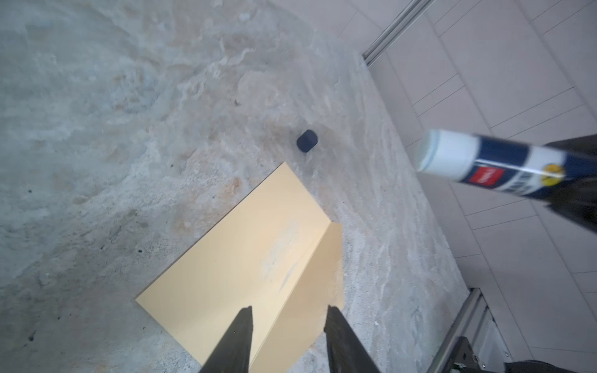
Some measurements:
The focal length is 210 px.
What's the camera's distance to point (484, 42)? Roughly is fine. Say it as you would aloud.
Five hundred five millimetres

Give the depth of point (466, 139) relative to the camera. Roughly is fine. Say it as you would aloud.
One hundred six millimetres

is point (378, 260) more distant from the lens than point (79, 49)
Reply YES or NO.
YES

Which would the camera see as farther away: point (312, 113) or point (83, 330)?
Point (312, 113)

